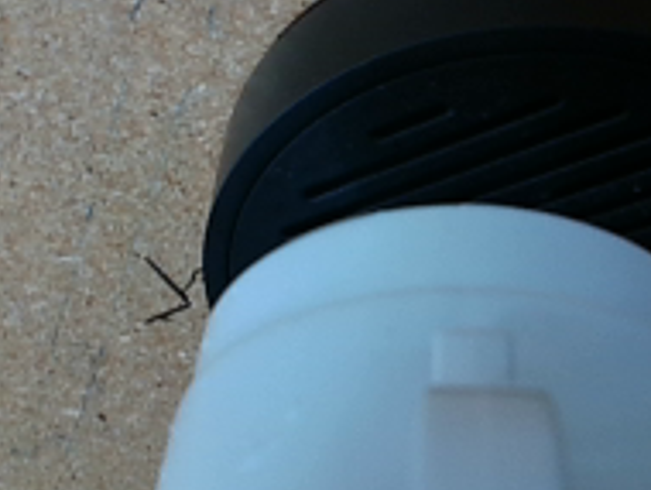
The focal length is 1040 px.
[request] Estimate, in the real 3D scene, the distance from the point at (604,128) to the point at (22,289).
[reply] About 14.6 cm
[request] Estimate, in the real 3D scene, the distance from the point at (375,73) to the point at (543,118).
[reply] About 2.9 cm
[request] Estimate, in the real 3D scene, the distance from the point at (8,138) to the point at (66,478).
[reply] About 12.5 cm
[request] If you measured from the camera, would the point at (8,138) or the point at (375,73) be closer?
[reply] The point at (375,73)
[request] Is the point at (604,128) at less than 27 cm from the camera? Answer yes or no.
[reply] Yes
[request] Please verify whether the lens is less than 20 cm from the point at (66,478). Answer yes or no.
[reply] No
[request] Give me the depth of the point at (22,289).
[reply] About 25.1 cm
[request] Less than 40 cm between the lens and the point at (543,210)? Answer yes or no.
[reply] Yes
